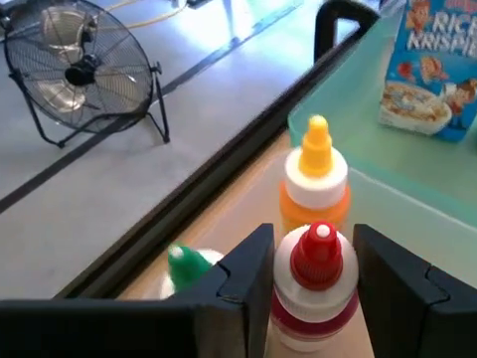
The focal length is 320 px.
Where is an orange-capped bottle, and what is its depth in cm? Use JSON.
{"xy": [315, 188], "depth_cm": 13.5}
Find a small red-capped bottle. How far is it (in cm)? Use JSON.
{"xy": [315, 298], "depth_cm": 8.7}
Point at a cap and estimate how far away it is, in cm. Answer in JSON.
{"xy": [315, 257], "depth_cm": 8.1}
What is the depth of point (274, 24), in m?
2.180
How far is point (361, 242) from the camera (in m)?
0.092
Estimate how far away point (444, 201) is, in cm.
24.0
